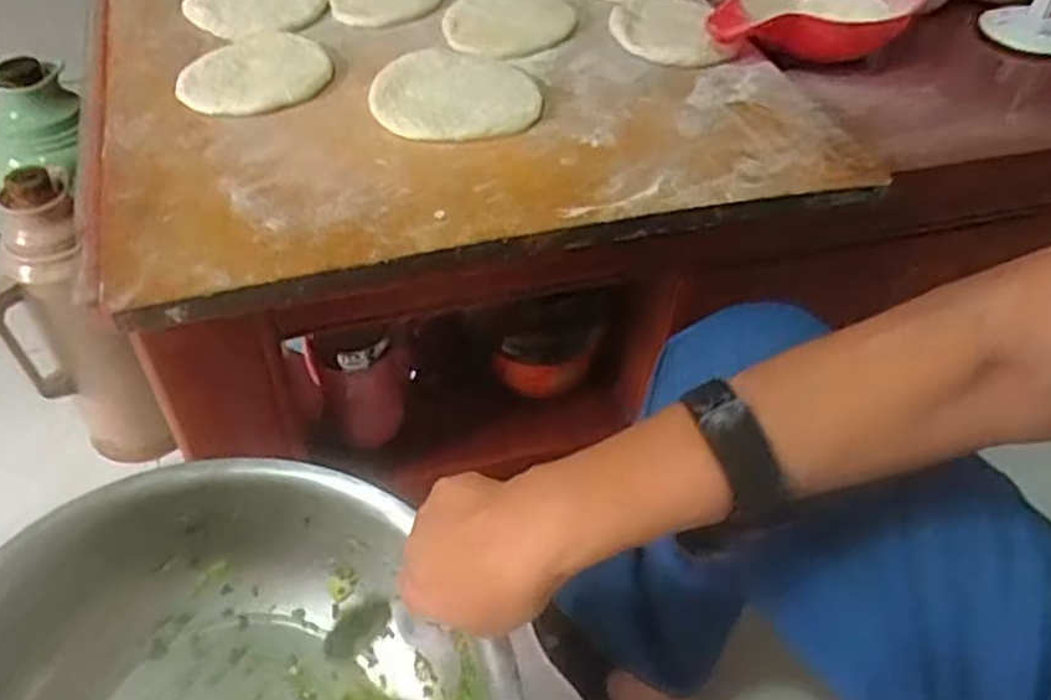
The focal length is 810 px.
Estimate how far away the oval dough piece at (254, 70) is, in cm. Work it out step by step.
Edge pixels: (176, 99), (329, 54)
Real span ≈ 11.9 cm
Span in pixels = √((329 - 176)² + (99 - 54)²) = 159 px
Distance = focal length × real span / span in pixels = 810 × 11.9 / 159 = 60.6 cm
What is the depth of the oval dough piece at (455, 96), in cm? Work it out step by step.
Edge pixels: (367, 97), (544, 97)
Real span ≈ 12.8 cm
Span in pixels = 544 - 367 = 177 px
Distance = focal length × real span / span in pixels = 810 × 12.8 / 177 = 58.6 cm
